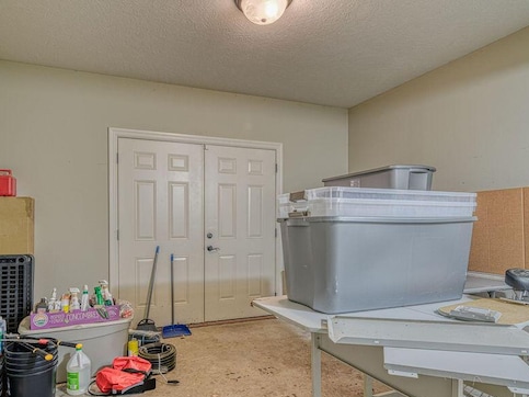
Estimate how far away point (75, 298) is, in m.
2.506
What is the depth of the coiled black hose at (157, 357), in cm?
260.5
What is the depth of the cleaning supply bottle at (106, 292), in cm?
260.4
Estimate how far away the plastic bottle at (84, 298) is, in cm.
251.8
